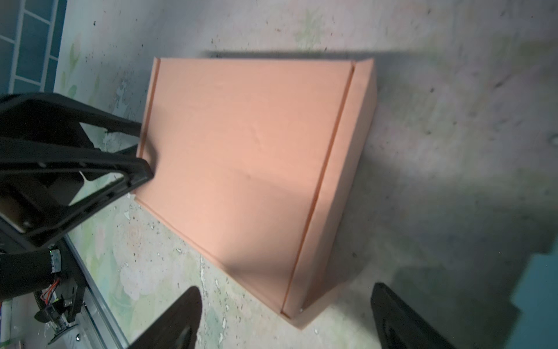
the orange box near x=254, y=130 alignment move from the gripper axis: 1.3 cm left / 6.5 cm up.
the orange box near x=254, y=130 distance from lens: 10.0 cm.
